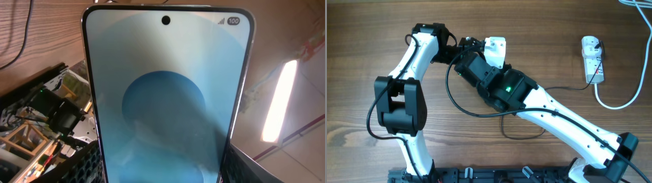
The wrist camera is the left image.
Give the straight-line distance between the phone at (162, 102) and the tool tip. [centimetres] Spell it out.
Three centimetres
